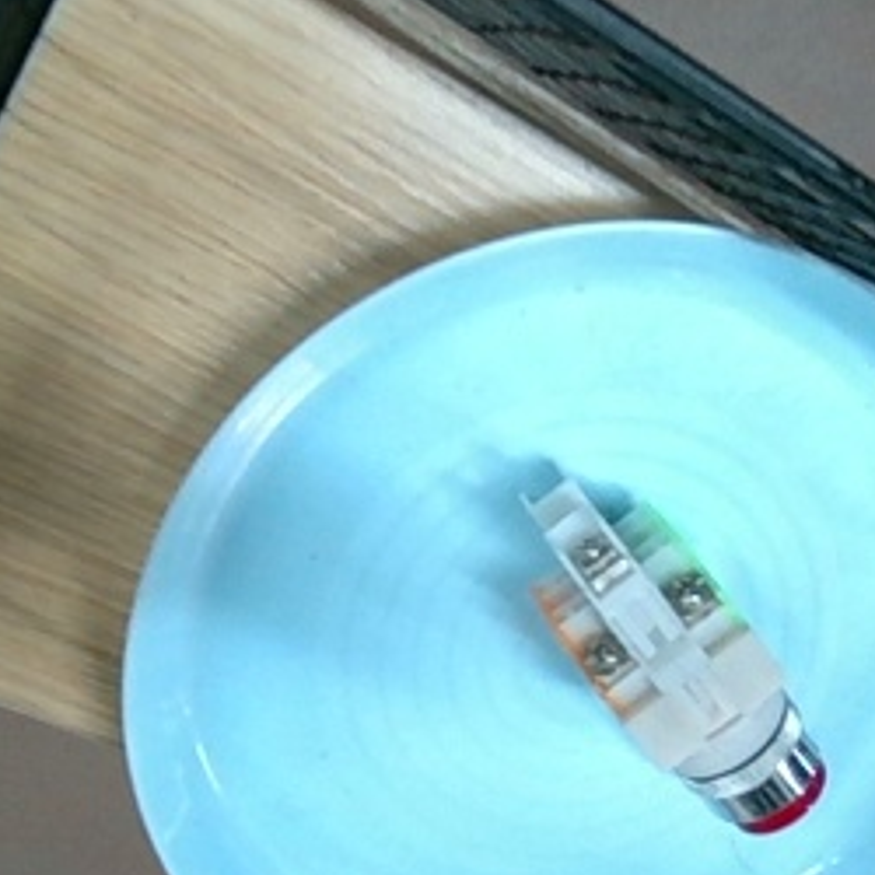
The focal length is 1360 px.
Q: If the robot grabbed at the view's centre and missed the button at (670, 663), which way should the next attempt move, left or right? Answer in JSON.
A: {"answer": "right"}
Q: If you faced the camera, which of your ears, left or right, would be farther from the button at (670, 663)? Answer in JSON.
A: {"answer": "right"}
